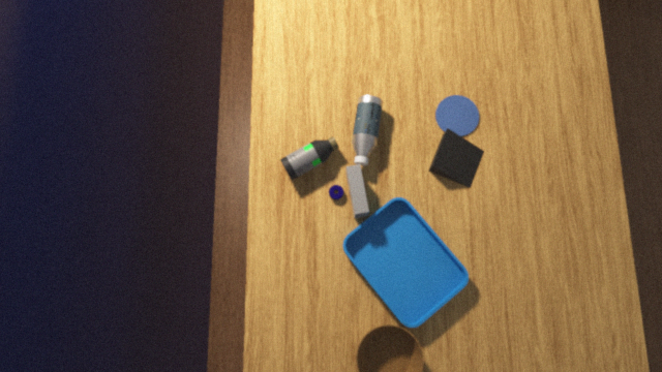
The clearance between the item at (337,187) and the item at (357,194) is 1.2 cm.
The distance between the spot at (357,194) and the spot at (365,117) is 17.2 cm.
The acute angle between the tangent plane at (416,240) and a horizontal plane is 0 deg.
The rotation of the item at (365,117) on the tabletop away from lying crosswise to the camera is 81 deg.
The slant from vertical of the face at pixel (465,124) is 90 deg.
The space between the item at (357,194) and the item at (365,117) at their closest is 1.0 cm.
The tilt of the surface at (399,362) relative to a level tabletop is 0 deg.
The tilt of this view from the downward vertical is 11 deg.
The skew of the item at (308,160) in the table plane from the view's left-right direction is 30 deg.
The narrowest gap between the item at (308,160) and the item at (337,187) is 5.3 cm.
